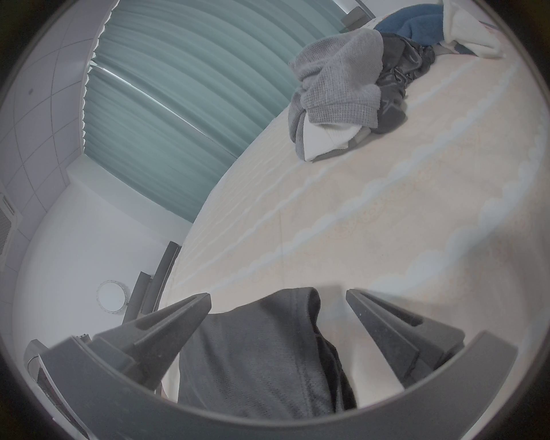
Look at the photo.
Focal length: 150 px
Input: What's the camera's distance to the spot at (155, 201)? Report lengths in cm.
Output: It's about 207.9 centimeters away.
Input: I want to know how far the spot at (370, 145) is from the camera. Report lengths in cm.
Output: The camera is 14.1 centimeters from the spot at (370, 145).
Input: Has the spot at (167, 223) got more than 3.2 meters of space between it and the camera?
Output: no
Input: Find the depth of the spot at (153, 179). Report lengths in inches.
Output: The depth is 69.1 inches.
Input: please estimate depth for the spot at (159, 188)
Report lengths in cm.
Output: Roughly 188.6 centimeters.
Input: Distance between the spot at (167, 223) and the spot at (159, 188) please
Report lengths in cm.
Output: Around 59.8 centimeters, point to point.
